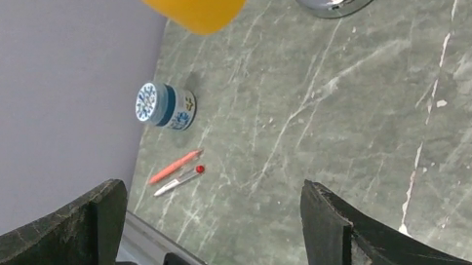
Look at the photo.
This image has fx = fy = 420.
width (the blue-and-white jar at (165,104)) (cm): 6
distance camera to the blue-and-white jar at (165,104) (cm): 61
